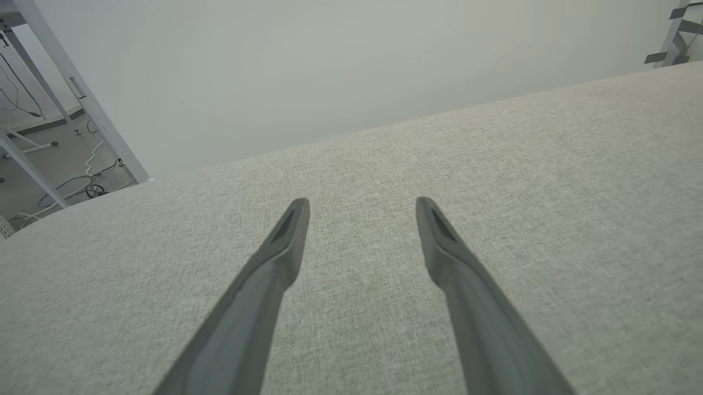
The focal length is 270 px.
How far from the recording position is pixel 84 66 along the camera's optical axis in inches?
16.28

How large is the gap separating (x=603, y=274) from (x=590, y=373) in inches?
1.91

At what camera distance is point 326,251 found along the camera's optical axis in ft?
0.512

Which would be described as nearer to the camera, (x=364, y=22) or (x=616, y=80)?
(x=616, y=80)

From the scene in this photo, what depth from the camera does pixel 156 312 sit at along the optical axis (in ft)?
0.465

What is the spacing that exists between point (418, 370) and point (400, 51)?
1.632 feet

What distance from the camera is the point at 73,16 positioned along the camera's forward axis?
37.2 centimetres

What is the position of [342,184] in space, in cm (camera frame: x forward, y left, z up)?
(21.0, 0.7, 0.3)

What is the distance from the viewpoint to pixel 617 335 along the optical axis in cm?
9.9

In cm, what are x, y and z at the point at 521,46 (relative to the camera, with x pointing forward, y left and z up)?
(51.1, -33.2, 27.6)

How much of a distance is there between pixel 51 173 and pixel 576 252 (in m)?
2.115

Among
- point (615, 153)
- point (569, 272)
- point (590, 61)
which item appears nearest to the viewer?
point (569, 272)

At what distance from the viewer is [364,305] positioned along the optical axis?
0.126m

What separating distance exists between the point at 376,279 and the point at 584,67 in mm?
723

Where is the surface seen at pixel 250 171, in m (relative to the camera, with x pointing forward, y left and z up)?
(0.261, 0.099, 0.015)

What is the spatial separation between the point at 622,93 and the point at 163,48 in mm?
625

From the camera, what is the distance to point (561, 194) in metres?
0.162

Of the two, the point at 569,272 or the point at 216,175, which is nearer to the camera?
the point at 569,272

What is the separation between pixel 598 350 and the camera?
9.6 cm

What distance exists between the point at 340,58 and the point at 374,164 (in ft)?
1.062

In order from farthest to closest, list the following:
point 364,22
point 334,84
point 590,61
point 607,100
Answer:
point 590,61, point 334,84, point 364,22, point 607,100

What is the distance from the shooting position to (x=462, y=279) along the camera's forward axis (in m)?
0.068

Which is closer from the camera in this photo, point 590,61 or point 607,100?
point 607,100
